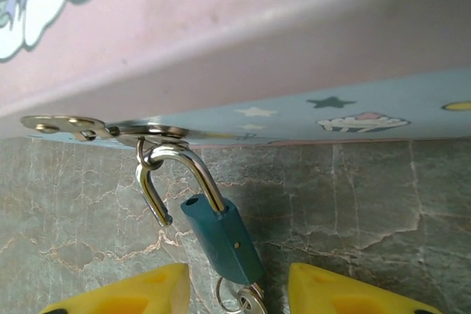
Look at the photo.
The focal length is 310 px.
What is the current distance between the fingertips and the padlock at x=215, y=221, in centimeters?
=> 2.1 centimeters
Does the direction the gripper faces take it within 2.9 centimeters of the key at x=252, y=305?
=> yep
